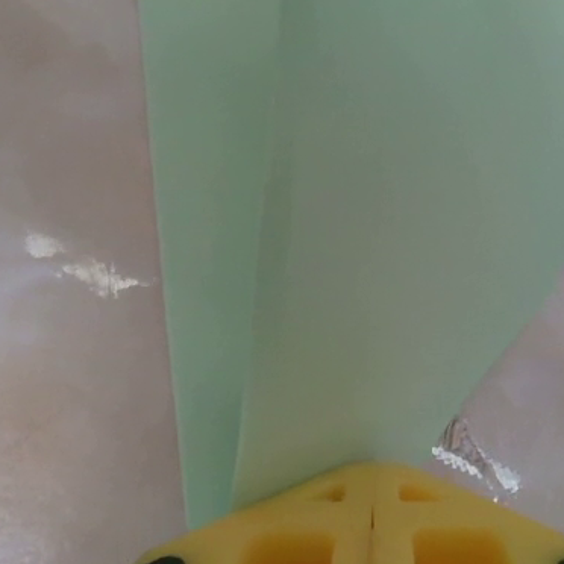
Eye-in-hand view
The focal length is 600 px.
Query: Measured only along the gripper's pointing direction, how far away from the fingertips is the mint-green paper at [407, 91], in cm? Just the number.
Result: 4.6
